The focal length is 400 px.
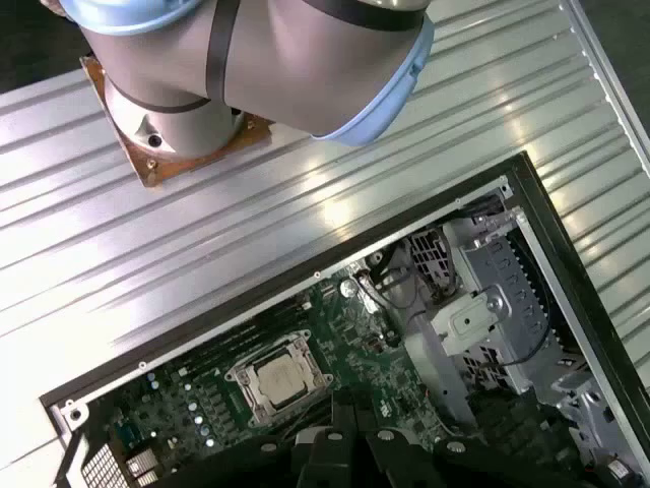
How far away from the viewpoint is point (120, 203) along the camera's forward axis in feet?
0.992

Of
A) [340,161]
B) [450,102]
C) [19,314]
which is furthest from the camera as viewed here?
[450,102]

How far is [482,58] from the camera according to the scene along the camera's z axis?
0.397 m

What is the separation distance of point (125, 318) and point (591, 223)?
444 millimetres

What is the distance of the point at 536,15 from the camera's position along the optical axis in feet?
1.365

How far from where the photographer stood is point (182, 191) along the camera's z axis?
0.317m

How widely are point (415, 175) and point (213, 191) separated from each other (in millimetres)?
179

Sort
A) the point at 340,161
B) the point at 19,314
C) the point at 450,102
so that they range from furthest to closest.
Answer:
the point at 450,102
the point at 340,161
the point at 19,314

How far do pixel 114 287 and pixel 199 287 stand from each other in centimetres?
6.1

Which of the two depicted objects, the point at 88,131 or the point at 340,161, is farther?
the point at 340,161

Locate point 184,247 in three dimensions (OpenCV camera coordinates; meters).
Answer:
(-0.109, -0.001, 0.314)

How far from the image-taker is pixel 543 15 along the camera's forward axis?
418mm

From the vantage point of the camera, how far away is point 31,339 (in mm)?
284

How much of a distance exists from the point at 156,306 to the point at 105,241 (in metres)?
0.062

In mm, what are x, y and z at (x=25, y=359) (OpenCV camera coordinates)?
(-211, 78, 282)

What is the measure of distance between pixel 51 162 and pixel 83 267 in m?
0.082

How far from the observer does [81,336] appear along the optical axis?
0.290m

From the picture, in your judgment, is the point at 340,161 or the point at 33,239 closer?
the point at 33,239

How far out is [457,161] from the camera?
0.378m

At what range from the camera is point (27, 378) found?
0.921ft

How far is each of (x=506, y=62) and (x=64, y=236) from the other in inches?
16.90

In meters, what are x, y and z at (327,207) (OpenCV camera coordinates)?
(0.003, -0.035, 0.344)

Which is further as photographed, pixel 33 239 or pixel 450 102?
pixel 450 102
